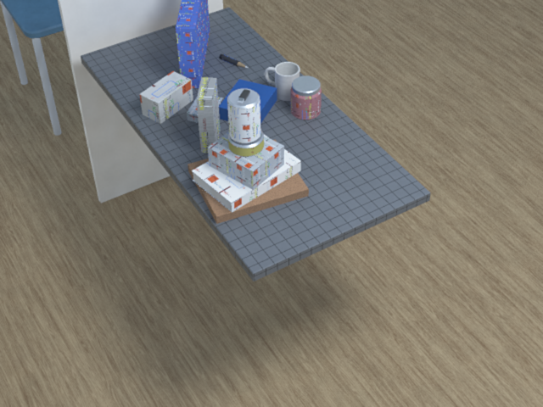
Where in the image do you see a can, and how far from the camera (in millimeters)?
(243,117), 2034 millimeters

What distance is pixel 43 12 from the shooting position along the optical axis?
3163mm

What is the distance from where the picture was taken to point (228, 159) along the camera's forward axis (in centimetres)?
211.2

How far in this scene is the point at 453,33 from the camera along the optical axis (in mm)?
3854

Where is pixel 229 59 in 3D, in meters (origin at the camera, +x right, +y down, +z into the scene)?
(-0.121, -0.415, 2.581)

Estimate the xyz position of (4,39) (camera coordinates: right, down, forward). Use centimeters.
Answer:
(-115.6, -71.1, 387.2)

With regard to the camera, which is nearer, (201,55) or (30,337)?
(201,55)

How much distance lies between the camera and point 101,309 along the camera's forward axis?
2772 mm

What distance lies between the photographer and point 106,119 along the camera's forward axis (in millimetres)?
2909

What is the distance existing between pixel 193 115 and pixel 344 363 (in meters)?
0.85

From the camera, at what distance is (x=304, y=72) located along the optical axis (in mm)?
3663

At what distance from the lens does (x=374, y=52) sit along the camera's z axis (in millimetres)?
3761

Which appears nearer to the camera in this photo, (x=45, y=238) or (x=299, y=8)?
(x=45, y=238)

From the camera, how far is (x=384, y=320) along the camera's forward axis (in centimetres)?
272.5

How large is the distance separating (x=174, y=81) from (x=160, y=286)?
733mm

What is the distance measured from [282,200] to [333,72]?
1611mm

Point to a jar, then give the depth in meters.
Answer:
[305,97], 2.341 meters

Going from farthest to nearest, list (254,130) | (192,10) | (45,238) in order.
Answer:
(45,238) > (192,10) > (254,130)

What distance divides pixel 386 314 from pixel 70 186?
1.22m
